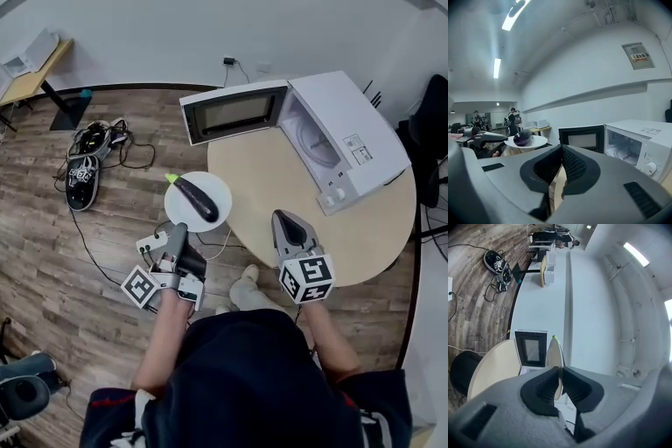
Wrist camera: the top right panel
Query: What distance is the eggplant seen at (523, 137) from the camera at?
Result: Roughly 18.7 cm from the viewpoint.
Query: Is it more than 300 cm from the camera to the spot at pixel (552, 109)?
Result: nope
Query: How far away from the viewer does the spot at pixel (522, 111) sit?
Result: Estimated at 357.0 cm.
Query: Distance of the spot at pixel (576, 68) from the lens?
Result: 128.6 cm.
